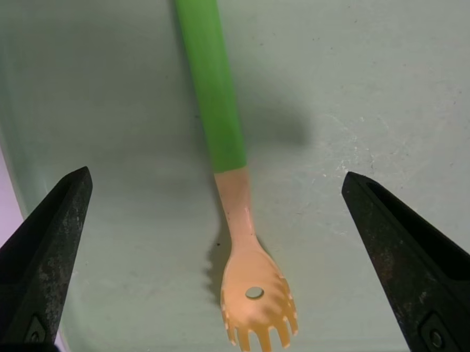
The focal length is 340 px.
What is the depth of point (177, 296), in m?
0.184
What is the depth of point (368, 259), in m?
0.171
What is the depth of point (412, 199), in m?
0.157
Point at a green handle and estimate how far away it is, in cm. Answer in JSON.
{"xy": [231, 142], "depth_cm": 13.5}
